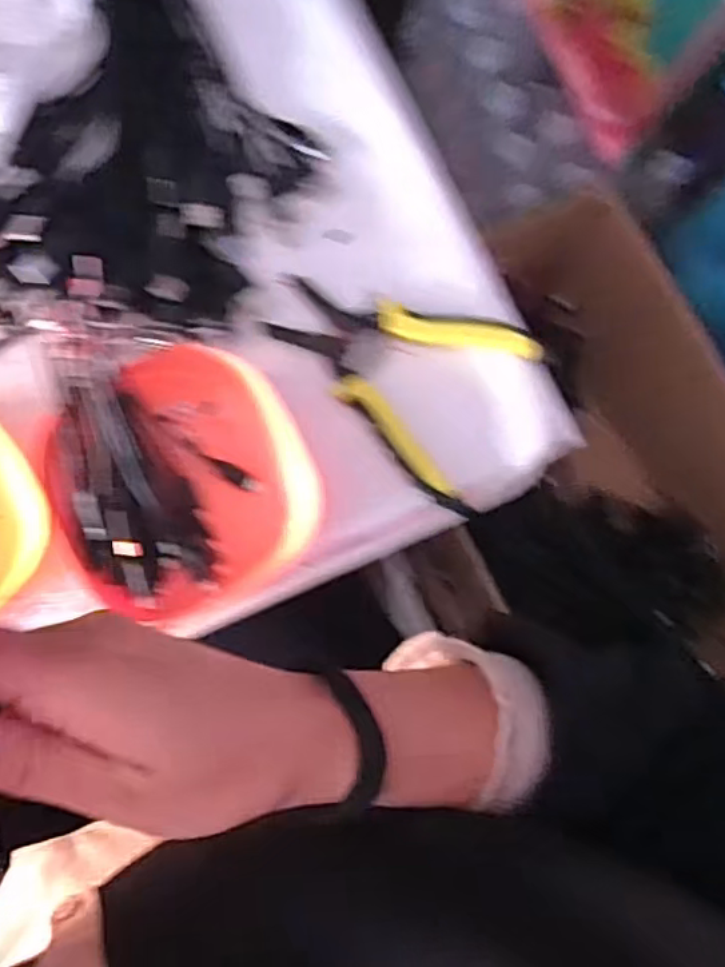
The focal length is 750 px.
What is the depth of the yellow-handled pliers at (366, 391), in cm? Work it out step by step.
Edge pixels: (287, 276), (474, 513)
True size across the line of sight ≈ 18.0 cm
Size in pixels = √((474 - 287)² + (513 - 276)²) = 302 px
Depth = focal length · true size / size in pixels = 750 · 18.0 / 302 = 44.7 cm
